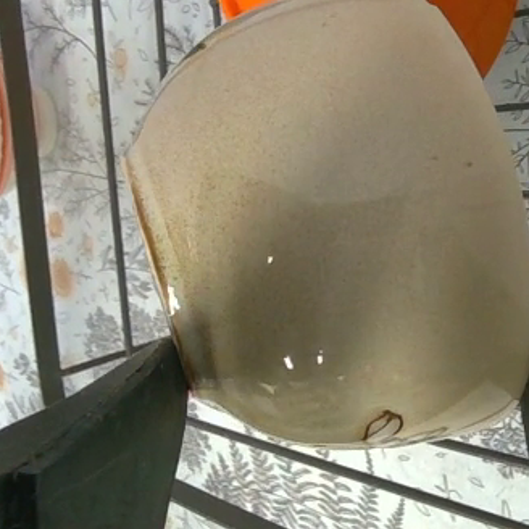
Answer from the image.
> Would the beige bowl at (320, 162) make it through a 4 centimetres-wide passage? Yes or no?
no
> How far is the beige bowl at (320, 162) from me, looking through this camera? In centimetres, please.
11.9 centimetres
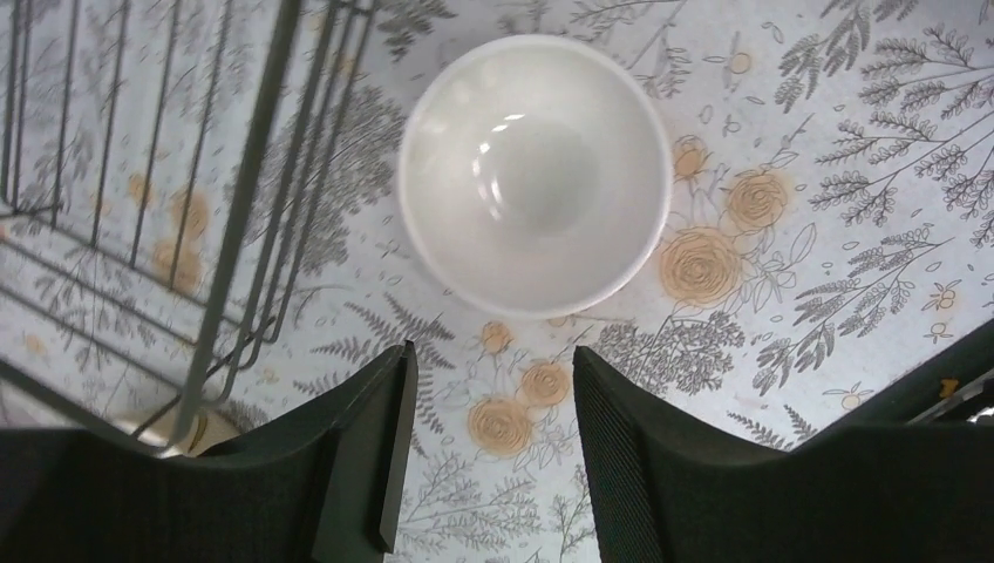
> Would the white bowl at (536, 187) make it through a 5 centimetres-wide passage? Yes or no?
no
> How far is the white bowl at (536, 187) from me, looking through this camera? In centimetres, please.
26.7 centimetres
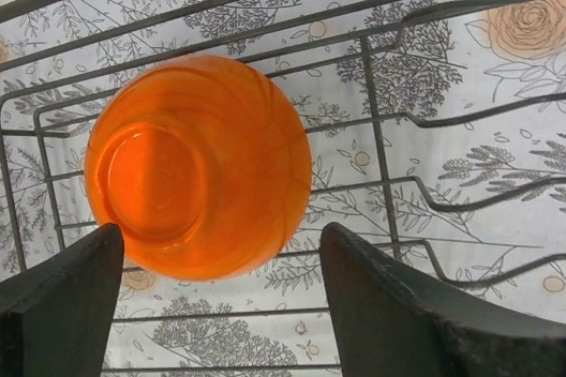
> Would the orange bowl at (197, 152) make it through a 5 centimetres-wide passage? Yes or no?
no
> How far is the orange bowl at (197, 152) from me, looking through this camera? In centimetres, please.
18.9 centimetres
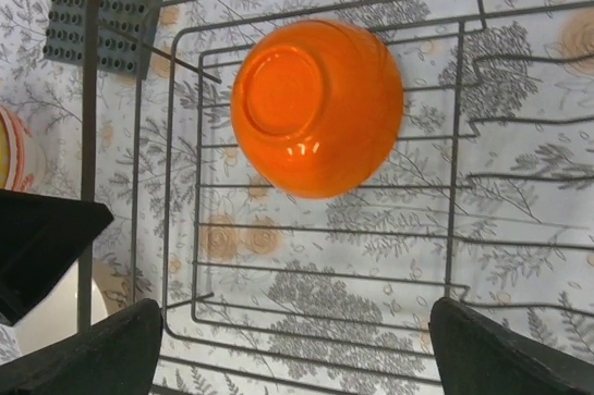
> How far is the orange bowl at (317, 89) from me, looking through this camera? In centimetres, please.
26.3 centimetres
